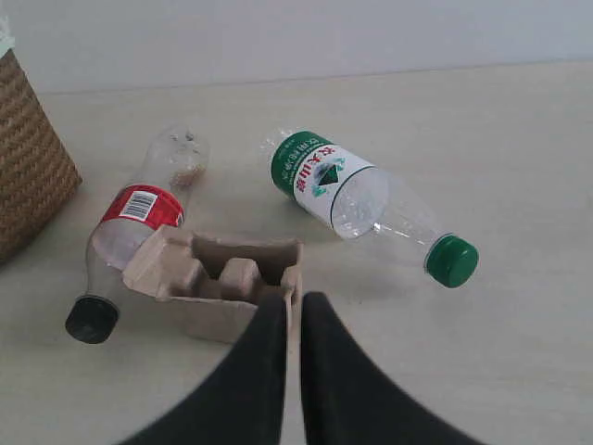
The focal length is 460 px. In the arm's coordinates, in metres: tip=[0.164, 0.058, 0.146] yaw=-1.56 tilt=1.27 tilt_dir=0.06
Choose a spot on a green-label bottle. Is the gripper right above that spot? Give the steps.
Green-label bottle: at (357, 198)
Spot straight below the gripper: below the image
Error right in the image: about 0.032 m
Error up in the image: about 0.215 m
Image right, in the arm's axes = (cos(yaw), sin(yaw)) = (cos(-1.56), sin(-1.56)) = (0.011, -1.000)
Image up, in the arm's axes = (-sin(yaw), cos(yaw)) = (1.000, 0.011)
Move = error right * image right + error up * image up = 0.032 * (0.011, -1.000) + 0.215 * (1.000, 0.011) = (0.215, -0.030) m
Target = tip + move = (0.164, 0.058) + (0.215, -0.030) = (0.379, 0.028) m
Distance to move = sqrt(0.215^2 + (-0.030)^2) = 0.217 m
Lined up (within 0.02 m)? 0.217 >= 0.02, so no
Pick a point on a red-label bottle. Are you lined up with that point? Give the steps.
Red-label bottle: at (134, 236)
Spot straight below the gripper: below the image
Error right in the image: about -0.142 m
Error up in the image: about 0.190 m
Image right, in the arm's axes = (cos(yaw), sin(yaw)) = (cos(-1.56), sin(-1.56)) = (0.011, -1.000)
Image up, in the arm's axes = (-sin(yaw), cos(yaw)) = (1.000, 0.011)
Move = error right * image right + error up * image up = -0.142 * (0.011, -1.000) + 0.190 * (1.000, 0.011) = (0.188, 0.144) m
Target = tip + move = (0.164, 0.058) + (0.188, 0.144) = (0.352, 0.202) m
Distance to move = sqrt(0.188^2 + 0.144^2) = 0.237 m
Lined up (within 0.02 m)? 0.237 >= 0.02, so no
